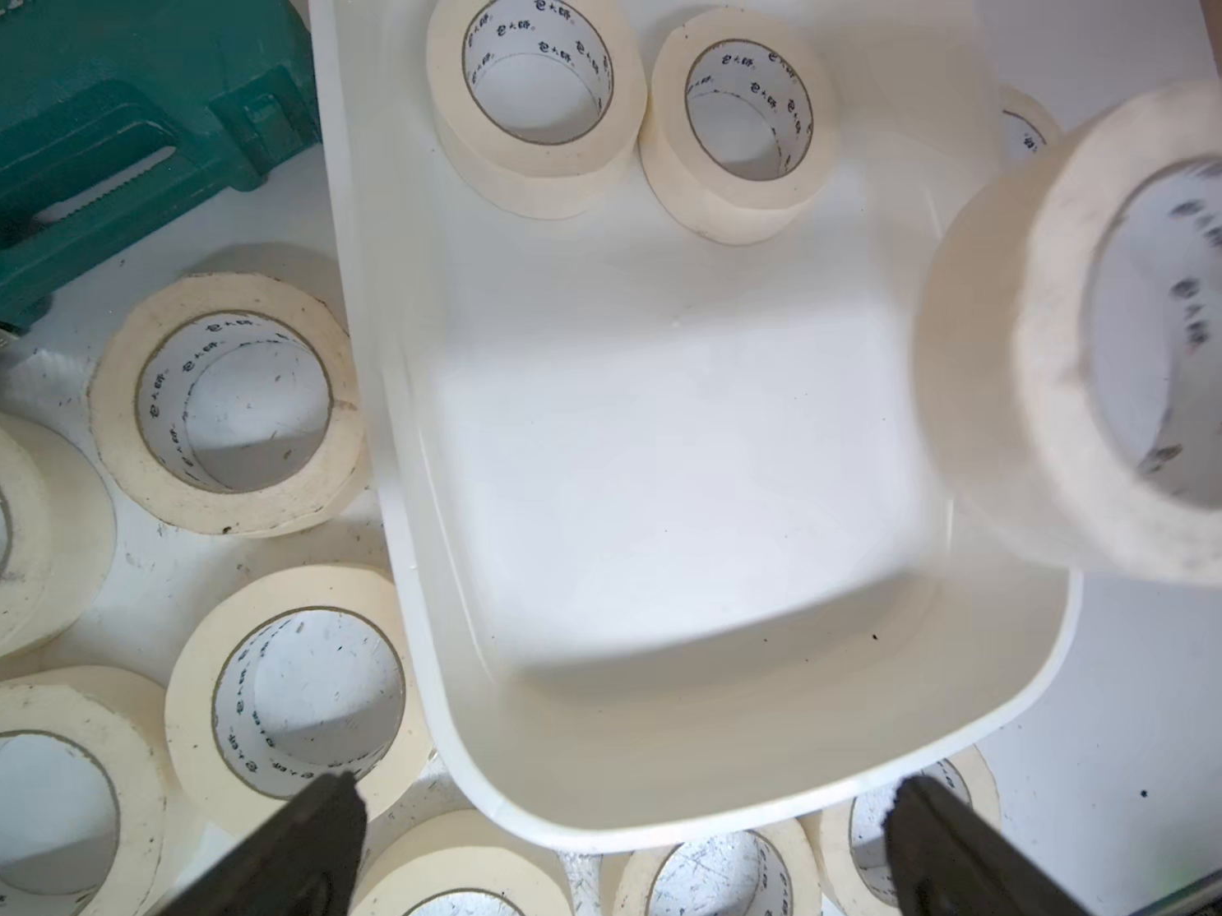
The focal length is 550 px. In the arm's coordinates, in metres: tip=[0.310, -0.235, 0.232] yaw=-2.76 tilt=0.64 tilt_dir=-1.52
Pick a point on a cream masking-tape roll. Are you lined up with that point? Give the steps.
Cream masking-tape roll: pixel (227, 337)
Where the gripper would land, going straight down: (534, 644)
Offset right in the picture ≈ -0.155 m
Offset up in the picture ≈ 0.146 m
Picture right, in the arm's axes = (cos(yaw), sin(yaw)) = (cos(-2.76), sin(-2.76)) = (-0.928, -0.372)
Picture up, in the arm's axes = (-sin(yaw), cos(yaw)) = (0.372, -0.928)
Move = offset right × picture right + offset up × picture up = -0.155 × (-0.928, -0.372) + 0.146 × (0.372, -0.928) = (0.198, -0.078) m
New position = tip + move = (0.310, -0.235) + (0.198, -0.078) = (0.508, -0.313) m
Distance to move = √(0.198² + (-0.078)²) = 0.213 m
Lined up (within 0.02 m)? 0.213 ≥ 0.02, so no
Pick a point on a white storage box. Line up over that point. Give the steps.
White storage box: pixel (715, 614)
Where the gripper would land, going straight down: (534, 644)
Offset right in the picture ≈ 0.106 m
Offset up in the picture ≈ 0.014 m
Picture right, in the arm's axes = (cos(yaw), sin(yaw)) = (cos(-2.76), sin(-2.76)) = (-0.928, -0.372)
Picture up, in the arm's axes = (-sin(yaw), cos(yaw)) = (0.372, -0.928)
Move = offset right × picture right + offset up × picture up = 0.106 × (-0.928, -0.372) + 0.014 × (0.372, -0.928) = (-0.093, -0.052) m
New position = tip + move = (0.310, -0.235) + (-0.093, -0.052) = (0.217, -0.287) m
Distance to move = √((-0.093)² + (-0.052)²) = 0.107 m
Lined up already (within 0.02 m)? 0.107 ≥ 0.02, so no
